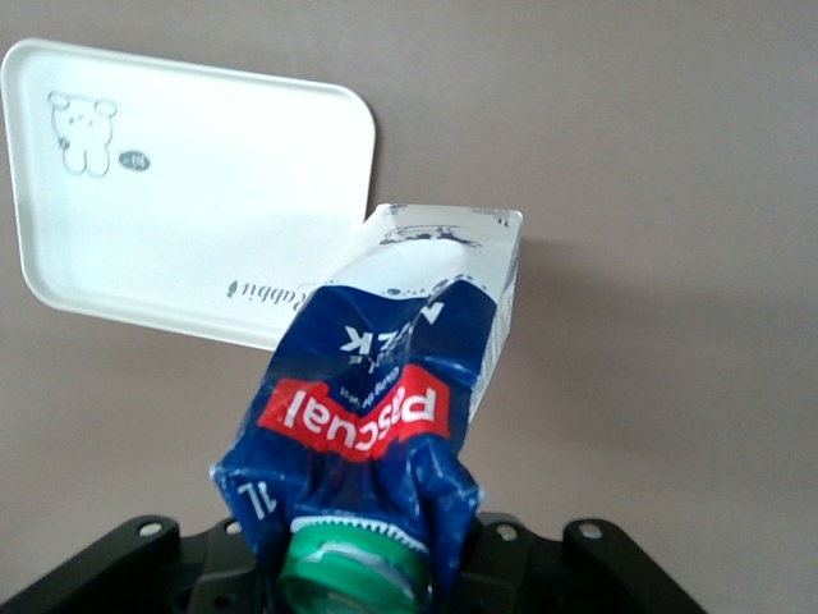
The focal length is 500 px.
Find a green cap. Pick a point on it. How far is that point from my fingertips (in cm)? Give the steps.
Where the fingertips would meet: at (379, 489), depth ≈ 16.4 cm
Green cap: at (341, 568), depth ≈ 9.2 cm
Ahead = object depth - fingertip depth = 9.2 - 16.4 = -7.2 cm
Right of the fingertips ≈ -0.2 cm
Down from the fingertips ≈ -1.1 cm
Straight-line distance = sqrt(ahead^2 + right^2 + down^2) = sqrt((-7.2)^2 + (-0.2)^2 + (-1.1)^2) = 7.3 cm
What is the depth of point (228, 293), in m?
0.44
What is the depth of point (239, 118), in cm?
39.0
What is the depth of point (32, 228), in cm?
44.2
